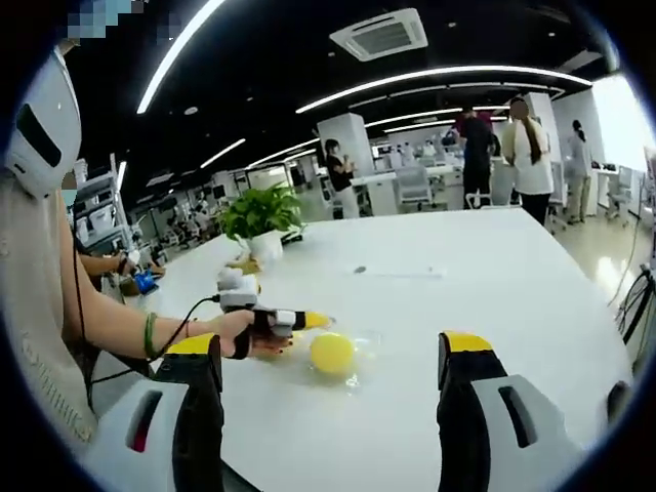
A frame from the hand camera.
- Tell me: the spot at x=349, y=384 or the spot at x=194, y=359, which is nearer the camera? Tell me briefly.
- It's the spot at x=194, y=359.
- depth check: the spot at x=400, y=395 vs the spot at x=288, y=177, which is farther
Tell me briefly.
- The spot at x=288, y=177 is more distant.
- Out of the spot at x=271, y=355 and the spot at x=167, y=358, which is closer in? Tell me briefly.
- The spot at x=167, y=358 is closer to the camera.
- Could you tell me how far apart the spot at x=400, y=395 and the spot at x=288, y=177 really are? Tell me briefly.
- approx 221.8 inches
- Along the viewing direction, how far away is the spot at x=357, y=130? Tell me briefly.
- Maybe 195.3 inches.
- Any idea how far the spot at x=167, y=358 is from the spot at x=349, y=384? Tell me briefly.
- Straight line: 11.7 inches.
